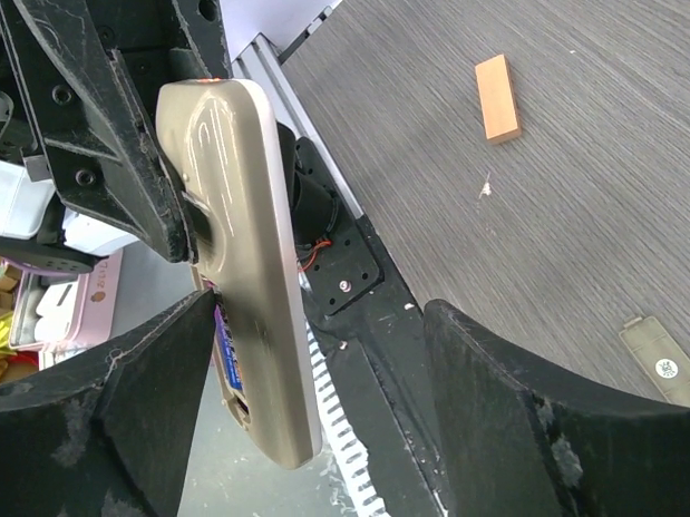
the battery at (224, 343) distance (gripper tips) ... 4 centimeters
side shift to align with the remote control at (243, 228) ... 2 centimeters to the left
